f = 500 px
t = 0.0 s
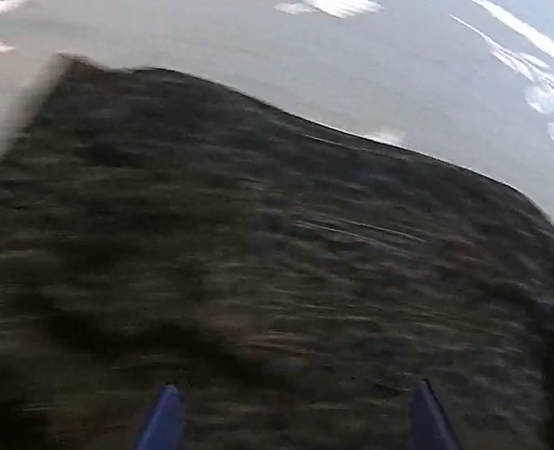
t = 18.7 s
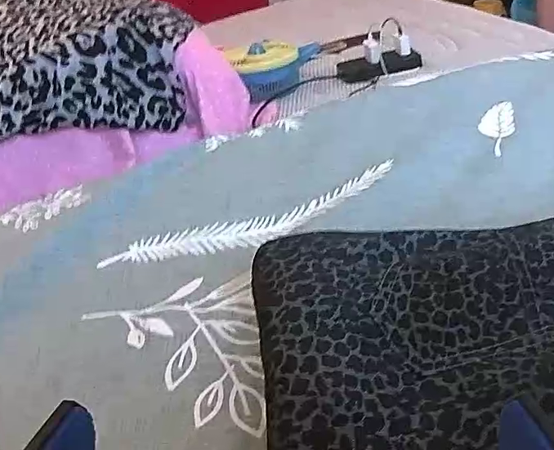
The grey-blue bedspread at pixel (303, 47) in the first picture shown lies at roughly 356 millimetres from the camera.
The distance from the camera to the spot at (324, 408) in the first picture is 188 millimetres.
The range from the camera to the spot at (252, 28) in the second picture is 2144 millimetres.
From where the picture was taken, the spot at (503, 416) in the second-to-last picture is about 214 millimetres away.
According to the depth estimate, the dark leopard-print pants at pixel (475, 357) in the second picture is 252 millimetres from the camera.
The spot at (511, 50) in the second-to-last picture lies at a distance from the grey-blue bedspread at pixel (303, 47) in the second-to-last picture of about 277 millimetres.
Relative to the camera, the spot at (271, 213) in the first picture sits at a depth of 242 millimetres.
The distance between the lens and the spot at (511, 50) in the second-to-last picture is 487 millimetres.
